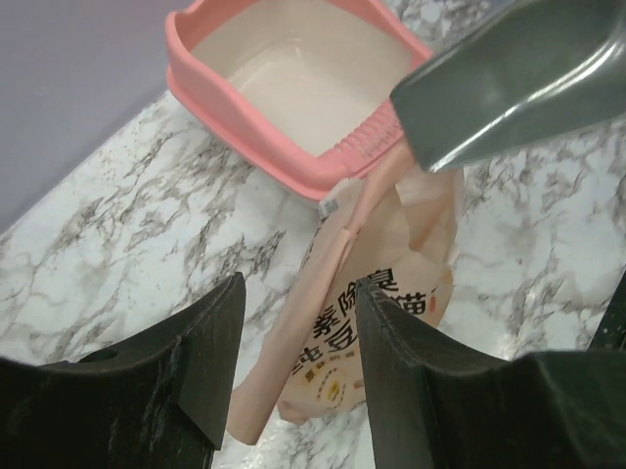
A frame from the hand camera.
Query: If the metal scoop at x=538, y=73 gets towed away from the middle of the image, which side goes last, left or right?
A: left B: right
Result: A
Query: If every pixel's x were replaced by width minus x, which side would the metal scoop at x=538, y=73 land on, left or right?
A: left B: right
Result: A
